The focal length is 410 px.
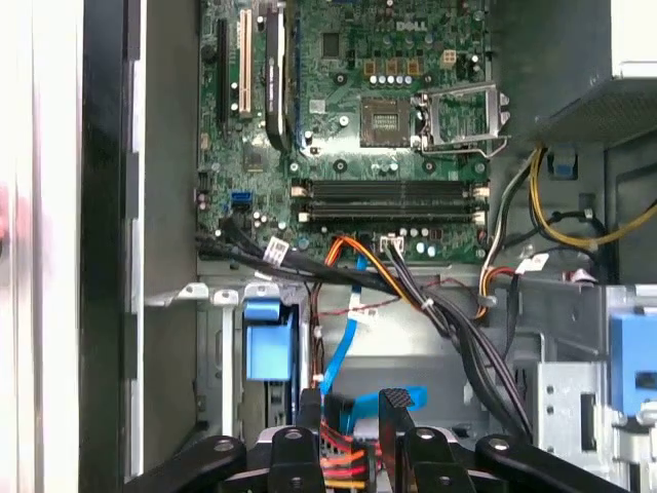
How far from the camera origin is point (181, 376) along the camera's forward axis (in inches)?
12.16

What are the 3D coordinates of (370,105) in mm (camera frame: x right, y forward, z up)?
(37, 345, 124)

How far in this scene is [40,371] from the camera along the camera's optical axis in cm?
36.4

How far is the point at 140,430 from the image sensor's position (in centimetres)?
19.2

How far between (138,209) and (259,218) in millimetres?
150

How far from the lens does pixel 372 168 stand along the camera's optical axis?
346 mm

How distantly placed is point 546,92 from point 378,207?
0.14m

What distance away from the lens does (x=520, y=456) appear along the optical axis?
0.10 metres

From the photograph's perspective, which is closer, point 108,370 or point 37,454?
point 108,370

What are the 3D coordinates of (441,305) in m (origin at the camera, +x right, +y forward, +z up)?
(0.082, 0.289, -0.039)

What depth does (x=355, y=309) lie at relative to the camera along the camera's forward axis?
0.957 feet

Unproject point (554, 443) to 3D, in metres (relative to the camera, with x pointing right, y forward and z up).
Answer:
(0.112, 0.198, -0.094)

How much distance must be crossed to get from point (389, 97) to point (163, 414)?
11.78 inches

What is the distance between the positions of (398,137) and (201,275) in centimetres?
20.6

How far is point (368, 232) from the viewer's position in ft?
1.10

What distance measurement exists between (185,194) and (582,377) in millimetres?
279

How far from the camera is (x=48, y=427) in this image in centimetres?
36.3

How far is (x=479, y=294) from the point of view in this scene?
32.7 centimetres

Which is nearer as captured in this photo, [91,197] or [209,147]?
[91,197]

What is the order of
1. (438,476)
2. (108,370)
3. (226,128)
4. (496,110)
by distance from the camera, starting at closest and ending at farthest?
(438,476), (108,370), (496,110), (226,128)

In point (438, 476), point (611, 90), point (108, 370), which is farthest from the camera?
point (611, 90)

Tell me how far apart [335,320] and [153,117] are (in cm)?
21.3

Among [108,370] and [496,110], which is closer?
[108,370]
